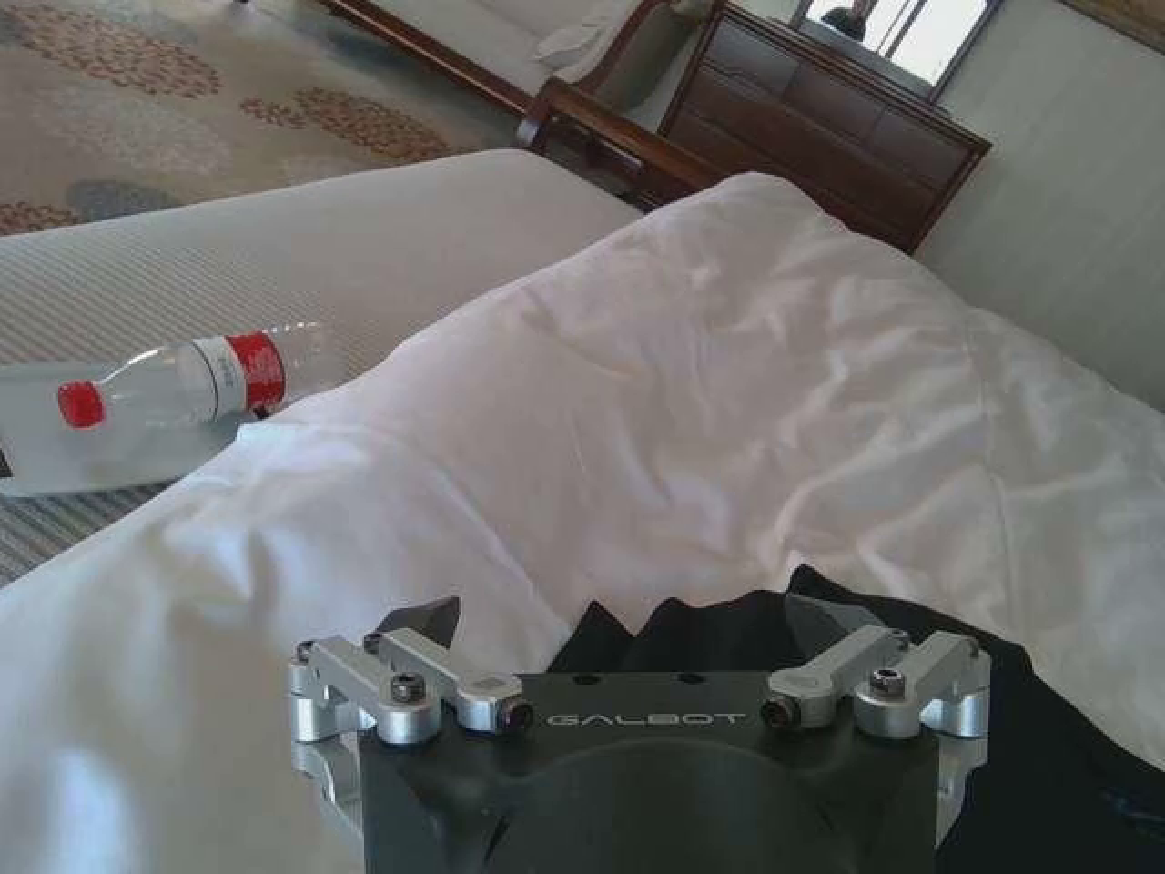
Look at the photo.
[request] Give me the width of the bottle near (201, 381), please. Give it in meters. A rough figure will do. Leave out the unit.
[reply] 0.06
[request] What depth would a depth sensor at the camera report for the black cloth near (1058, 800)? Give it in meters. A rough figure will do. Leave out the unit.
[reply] 0.36
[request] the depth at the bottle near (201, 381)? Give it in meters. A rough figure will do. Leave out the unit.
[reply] 0.54
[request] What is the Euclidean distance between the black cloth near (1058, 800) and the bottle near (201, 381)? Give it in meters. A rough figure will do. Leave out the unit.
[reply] 0.60
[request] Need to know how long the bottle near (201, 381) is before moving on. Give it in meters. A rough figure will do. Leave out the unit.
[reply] 0.22
